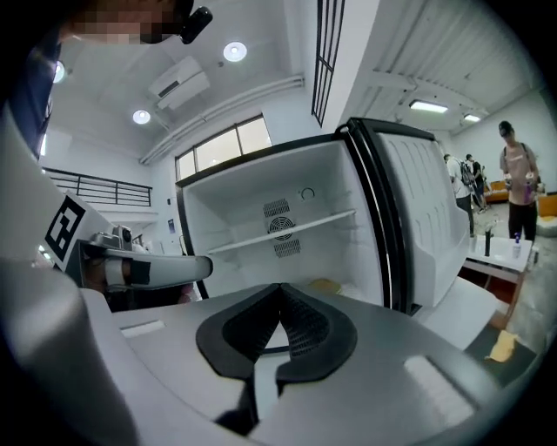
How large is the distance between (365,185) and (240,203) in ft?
1.237

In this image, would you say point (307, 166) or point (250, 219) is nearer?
point (307, 166)

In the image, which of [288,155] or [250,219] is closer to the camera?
[288,155]

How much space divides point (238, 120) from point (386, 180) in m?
4.678

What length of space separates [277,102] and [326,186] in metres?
4.224

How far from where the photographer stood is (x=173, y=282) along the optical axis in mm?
95

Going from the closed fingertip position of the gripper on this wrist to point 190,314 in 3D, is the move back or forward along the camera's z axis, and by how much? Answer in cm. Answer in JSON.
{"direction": "back", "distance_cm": 5.3}

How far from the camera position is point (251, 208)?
0.456 meters

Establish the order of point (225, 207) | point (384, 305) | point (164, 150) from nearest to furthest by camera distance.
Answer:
1. point (384, 305)
2. point (225, 207)
3. point (164, 150)

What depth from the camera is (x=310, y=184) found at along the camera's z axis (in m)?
0.448

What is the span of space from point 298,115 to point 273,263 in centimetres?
391.5

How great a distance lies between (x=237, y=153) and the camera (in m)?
3.488

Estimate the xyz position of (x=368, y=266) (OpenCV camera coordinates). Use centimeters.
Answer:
(20.5, 11.0, 26.2)

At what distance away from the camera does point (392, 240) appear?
19.7cm

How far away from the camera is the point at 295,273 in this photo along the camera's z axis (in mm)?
441

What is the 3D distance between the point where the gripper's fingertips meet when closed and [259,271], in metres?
0.371

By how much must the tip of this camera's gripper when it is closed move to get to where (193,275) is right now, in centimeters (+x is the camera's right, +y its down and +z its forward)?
(-7.6, 0.1, 0.0)

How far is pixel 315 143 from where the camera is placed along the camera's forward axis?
0.249 metres

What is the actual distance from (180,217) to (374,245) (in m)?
0.419

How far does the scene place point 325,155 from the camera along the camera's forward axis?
0.283m

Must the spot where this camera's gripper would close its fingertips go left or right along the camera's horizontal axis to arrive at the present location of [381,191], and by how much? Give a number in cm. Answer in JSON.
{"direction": "right", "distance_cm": 18.8}

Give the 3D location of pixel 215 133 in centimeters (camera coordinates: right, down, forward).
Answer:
(-213.7, -284.0, 363.0)

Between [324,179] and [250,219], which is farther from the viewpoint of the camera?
[250,219]

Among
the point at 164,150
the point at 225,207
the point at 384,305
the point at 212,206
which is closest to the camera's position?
the point at 384,305

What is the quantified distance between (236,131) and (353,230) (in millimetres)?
4473

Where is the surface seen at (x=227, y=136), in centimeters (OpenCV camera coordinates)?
(-163.9, -260.2, 354.1)

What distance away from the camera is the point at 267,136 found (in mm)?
3312
